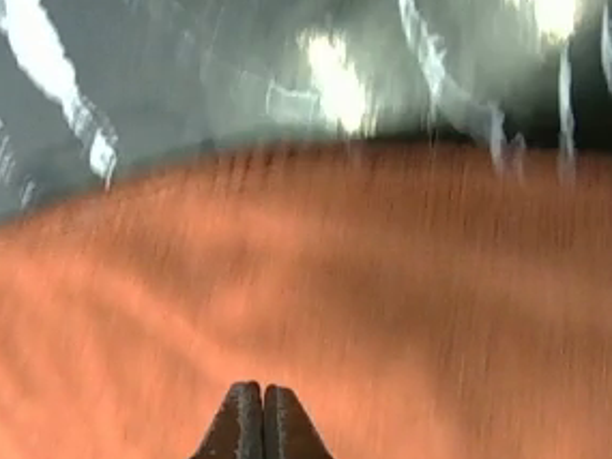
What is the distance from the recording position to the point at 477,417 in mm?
147

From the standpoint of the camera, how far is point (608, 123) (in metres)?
0.11

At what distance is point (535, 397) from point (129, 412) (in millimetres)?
120

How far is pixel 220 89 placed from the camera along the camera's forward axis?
143 mm

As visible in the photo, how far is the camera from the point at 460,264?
13.4cm

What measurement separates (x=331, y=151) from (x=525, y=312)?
1.55 inches

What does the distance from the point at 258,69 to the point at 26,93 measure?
63mm

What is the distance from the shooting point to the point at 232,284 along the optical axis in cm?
16.8

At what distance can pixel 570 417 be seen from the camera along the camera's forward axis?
0.14m

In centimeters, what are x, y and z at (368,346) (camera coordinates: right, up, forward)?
(1.1, -2.2, 15.5)

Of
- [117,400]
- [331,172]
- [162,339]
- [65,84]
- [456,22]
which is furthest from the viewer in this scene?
[117,400]

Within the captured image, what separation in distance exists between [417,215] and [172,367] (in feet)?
0.28

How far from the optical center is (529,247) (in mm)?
125

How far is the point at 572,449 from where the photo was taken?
0.14 metres

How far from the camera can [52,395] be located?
24.2 centimetres

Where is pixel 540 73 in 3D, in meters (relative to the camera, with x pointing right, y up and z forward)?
(0.030, 0.020, 0.110)

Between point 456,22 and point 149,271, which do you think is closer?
point 456,22

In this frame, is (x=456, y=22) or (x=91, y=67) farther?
(x=91, y=67)

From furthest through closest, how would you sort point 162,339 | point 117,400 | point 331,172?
point 117,400
point 162,339
point 331,172

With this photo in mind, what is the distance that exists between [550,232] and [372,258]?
1.30 inches

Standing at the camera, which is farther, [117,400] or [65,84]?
[117,400]

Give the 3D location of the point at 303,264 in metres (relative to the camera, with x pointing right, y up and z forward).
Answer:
(-0.001, -0.007, 0.154)

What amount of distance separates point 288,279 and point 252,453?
0.06 m
